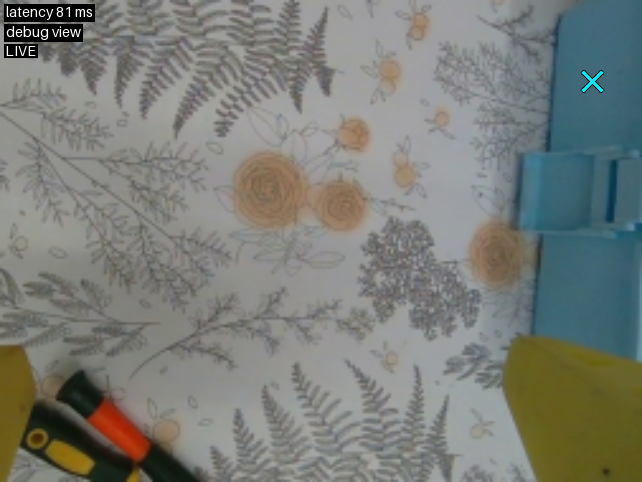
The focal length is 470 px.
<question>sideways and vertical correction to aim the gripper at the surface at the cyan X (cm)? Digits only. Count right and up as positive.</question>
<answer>[18.7, 1.2]</answer>
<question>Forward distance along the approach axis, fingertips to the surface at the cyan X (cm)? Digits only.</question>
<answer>19.7</answer>
